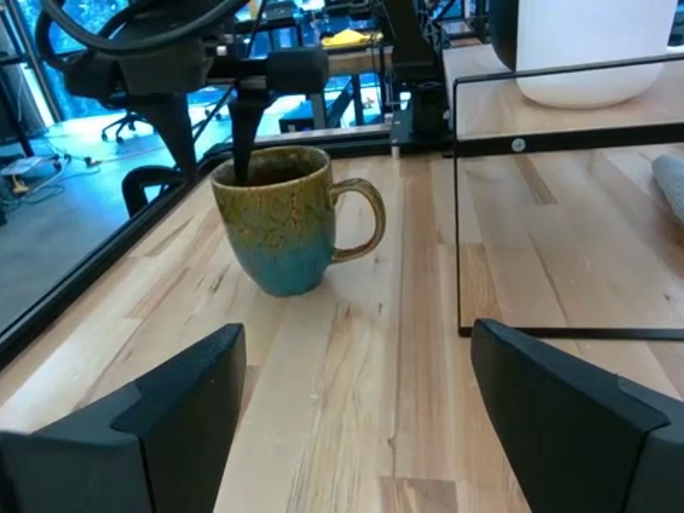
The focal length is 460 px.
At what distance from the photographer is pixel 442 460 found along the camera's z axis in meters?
0.262

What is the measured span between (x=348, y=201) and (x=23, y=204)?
377.9 centimetres

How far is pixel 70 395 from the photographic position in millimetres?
334

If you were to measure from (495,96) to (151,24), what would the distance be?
0.839 feet

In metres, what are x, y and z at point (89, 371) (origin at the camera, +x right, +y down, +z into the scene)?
(-0.204, 0.092, 0.357)

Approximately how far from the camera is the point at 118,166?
400.8cm

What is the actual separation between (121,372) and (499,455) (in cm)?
27.7

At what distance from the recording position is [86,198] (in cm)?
335.9

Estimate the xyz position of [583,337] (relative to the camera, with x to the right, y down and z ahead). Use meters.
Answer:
(0.172, 0.058, 0.339)

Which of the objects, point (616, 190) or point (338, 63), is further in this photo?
point (338, 63)

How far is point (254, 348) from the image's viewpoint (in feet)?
1.193

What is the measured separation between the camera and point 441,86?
2.193 feet

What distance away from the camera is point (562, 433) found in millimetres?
75

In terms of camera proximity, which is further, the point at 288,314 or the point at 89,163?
the point at 89,163

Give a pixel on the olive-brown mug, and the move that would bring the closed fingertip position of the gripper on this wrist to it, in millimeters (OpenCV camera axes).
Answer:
[280,227], offset (-54, -44, 261)

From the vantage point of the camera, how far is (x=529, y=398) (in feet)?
0.277

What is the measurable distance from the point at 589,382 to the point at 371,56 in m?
2.110
